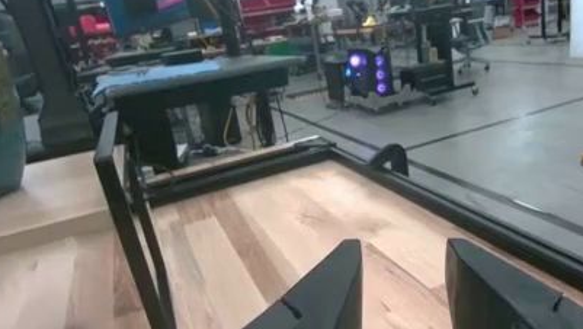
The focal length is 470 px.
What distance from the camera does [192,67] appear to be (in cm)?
121.1

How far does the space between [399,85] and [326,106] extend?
2.535 ft

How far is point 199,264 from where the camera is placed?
52.0 centimetres

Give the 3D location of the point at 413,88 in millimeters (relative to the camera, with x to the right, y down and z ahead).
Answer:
(1116, -696, 4195)

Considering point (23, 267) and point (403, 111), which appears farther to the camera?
point (403, 111)

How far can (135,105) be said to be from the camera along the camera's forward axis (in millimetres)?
996

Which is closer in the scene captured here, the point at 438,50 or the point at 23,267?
the point at 23,267

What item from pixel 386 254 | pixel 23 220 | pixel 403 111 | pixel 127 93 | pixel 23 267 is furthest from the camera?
pixel 403 111

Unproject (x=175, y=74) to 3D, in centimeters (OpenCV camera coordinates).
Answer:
(-25.7, -20.1, 111.1)

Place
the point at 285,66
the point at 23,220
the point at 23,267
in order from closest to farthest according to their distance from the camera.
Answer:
the point at 23,220, the point at 23,267, the point at 285,66

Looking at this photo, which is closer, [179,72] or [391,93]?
[179,72]

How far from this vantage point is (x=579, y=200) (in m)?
1.971

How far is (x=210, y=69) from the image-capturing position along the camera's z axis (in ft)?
3.715

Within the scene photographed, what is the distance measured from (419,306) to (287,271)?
146 millimetres

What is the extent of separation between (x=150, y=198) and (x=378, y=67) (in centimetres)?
363.6

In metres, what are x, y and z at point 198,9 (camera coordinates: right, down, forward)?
(-0.172, -0.292, 0.926)

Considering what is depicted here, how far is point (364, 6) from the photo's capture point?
178.73 inches

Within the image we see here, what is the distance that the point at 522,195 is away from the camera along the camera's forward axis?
2132 mm

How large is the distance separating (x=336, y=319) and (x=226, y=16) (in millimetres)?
1508

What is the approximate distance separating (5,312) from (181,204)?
260 millimetres

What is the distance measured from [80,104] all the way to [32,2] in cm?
13.2

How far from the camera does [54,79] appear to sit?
0.656m

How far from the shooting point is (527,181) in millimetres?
2277
